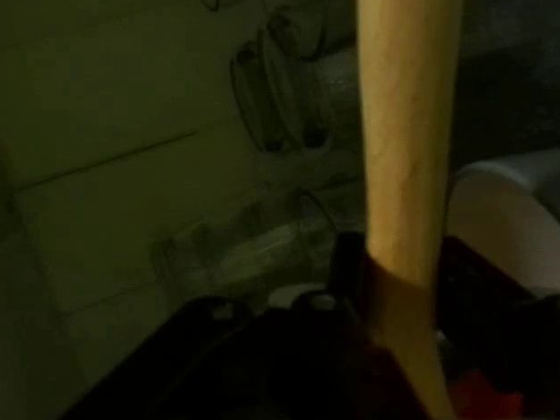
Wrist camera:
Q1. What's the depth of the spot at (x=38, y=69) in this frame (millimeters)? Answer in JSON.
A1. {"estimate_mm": 392}

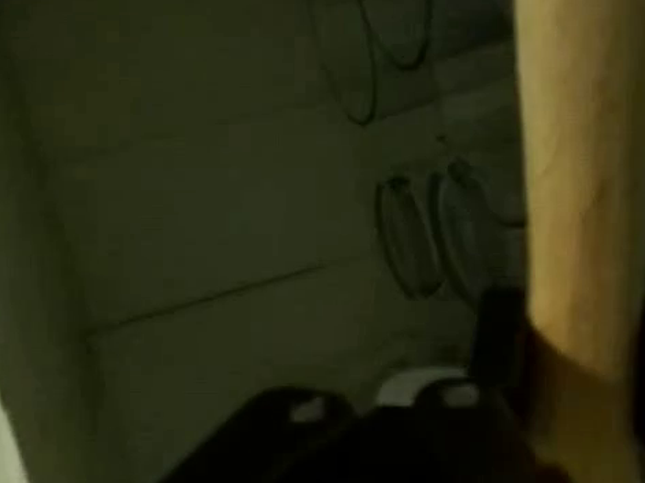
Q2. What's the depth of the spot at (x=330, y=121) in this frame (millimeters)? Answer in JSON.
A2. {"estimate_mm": 503}

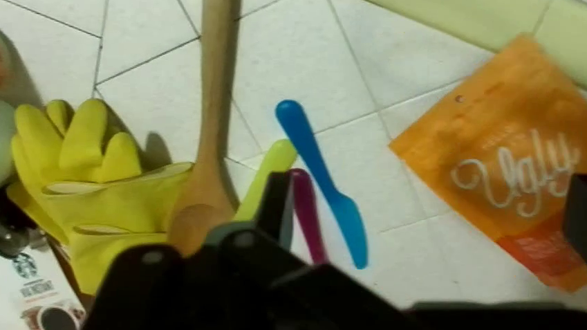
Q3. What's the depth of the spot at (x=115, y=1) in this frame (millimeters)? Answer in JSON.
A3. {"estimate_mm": 403}

